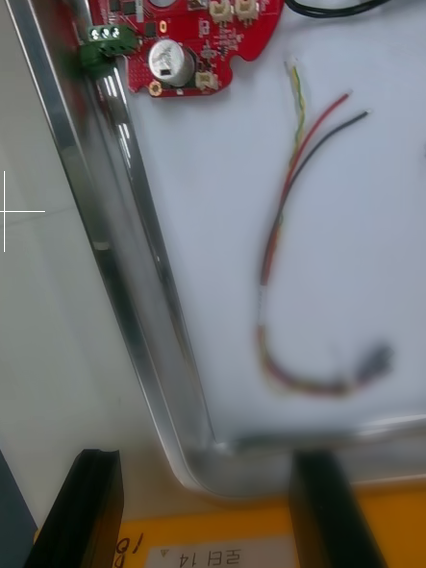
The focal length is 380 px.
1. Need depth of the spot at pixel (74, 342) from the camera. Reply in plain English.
The spot at pixel (74, 342) has a depth from the camera of 23.3 centimeters.
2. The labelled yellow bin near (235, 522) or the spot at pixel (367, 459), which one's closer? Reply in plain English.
Weighing the spot at pixel (367, 459) against the labelled yellow bin near (235, 522) for camera distance, the nearer is the spot at pixel (367, 459).
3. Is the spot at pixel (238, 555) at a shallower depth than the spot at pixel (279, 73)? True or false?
false
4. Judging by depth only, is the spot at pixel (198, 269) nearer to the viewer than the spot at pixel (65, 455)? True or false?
true
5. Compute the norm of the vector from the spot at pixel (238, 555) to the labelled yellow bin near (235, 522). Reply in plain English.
The real-world distance between the spot at pixel (238, 555) and the labelled yellow bin near (235, 522) is approximately 2.4 centimeters.
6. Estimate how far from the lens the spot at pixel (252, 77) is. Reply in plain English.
The z-distance from the camera to the spot at pixel (252, 77) is 17.3 centimeters.
